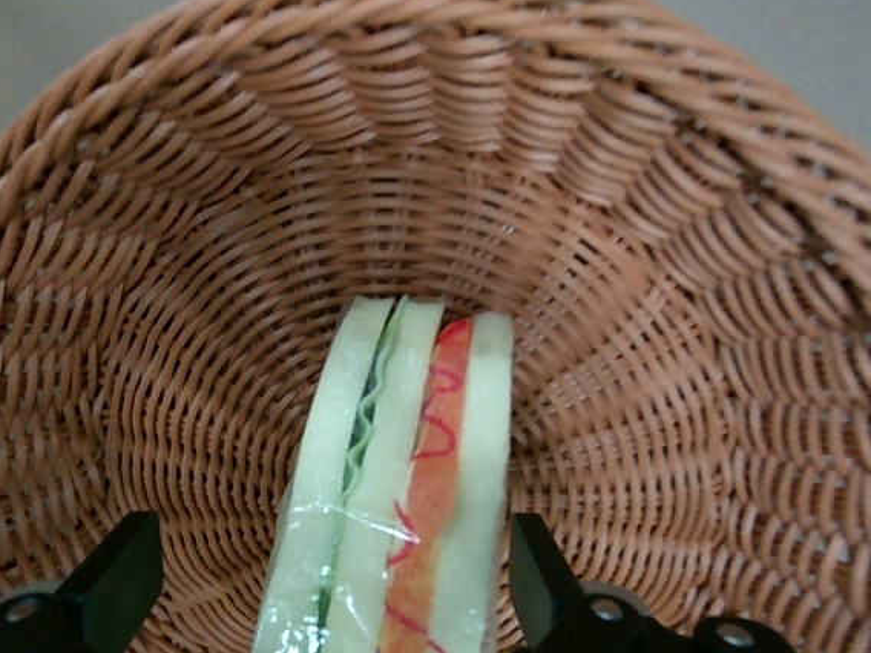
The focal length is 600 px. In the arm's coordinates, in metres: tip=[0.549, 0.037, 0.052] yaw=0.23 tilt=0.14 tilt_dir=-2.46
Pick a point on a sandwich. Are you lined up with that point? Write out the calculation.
Sandwich: pixel (387, 492)
Where the gripper would land: (340, 521)
Offset right in the picture: about 0.015 m
Offset up in the picture: about 0.020 m
Picture right, in the arm's axes = (cos(yaw), sin(yaw)) = (cos(0.23), sin(0.23)) = (0.974, 0.228)
Picture up, in the arm's axes = (-sin(yaw), cos(yaw)) = (-0.228, 0.974)
Move = offset right * picture right + offset up * picture up = 0.015 * (0.974, 0.228) + 0.020 * (-0.228, 0.974) = (0.010, 0.023) m
New position = tip + move = (0.549, 0.037) + (0.010, 0.023) = (0.559, 0.060) m
Distance to move = sqrt(0.010^2 + 0.023^2) = 0.025 m
Lined up (within 0.02 m)? 0.025 >= 0.02, so no
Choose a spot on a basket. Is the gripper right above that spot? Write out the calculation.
Basket: pixel (121, 293)
Where the gripper would land: (340, 521)
Offset right in the picture: about -0.080 m
Offset up in the picture: about 0.058 m
Picture right, in the arm's axes = (cos(yaw), sin(yaw)) = (cos(0.23), sin(0.23)) = (0.974, 0.228)
Picture up, in the arm's axes = (-sin(yaw), cos(yaw)) = (-0.228, 0.974)
Move = offset right * picture right + offset up * picture up = -0.080 * (0.974, 0.228) + 0.058 * (-0.228, 0.974) = (-0.091, 0.038) m
New position = tip + move = (0.549, 0.037) + (-0.091, 0.038) = (0.458, 0.075) m
Distance to move = sqrt((-0.091)^2 + 0.038^2) = 0.099 m
Lined up (within 0.02 m)? 0.099 >= 0.02, so no
